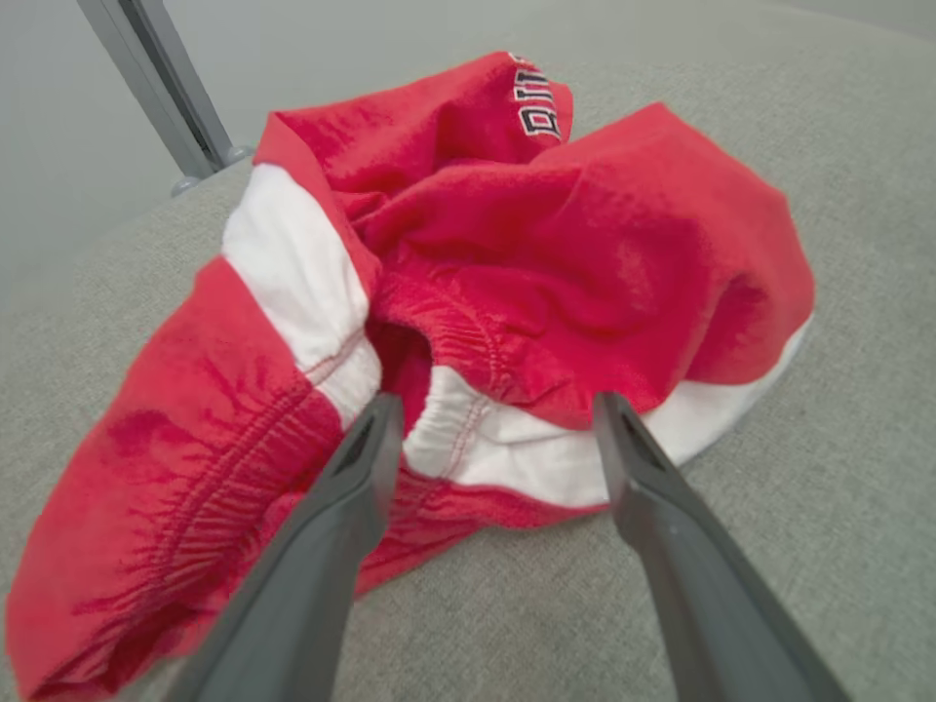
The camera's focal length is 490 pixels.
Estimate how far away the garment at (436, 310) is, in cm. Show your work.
True size ≈ 17.2 cm
Edges: (79, 447), (769, 184)
Apparent size = √((769 − 79)² + (447 − 184)²) = 738 px
Depth = focal length × true size / apparent size = 490 × 17.2 / 738 = 11.4 cm
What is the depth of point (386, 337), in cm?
12.9
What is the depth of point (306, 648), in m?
0.060
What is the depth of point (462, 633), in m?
0.126
